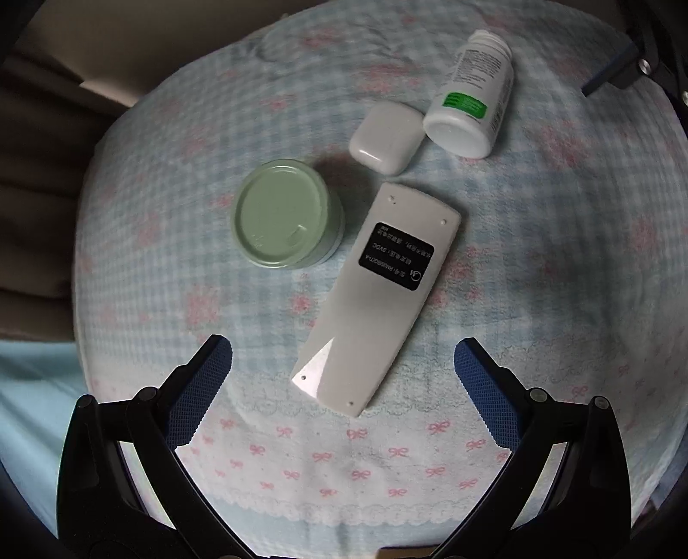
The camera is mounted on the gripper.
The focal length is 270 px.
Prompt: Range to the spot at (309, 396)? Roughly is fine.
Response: 0.18 meters

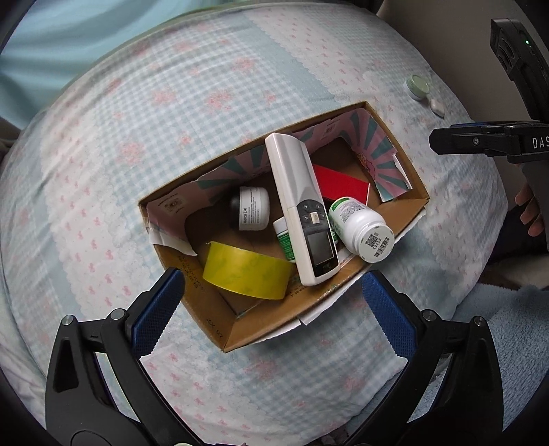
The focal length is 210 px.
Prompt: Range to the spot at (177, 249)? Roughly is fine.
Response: 0.22 meters

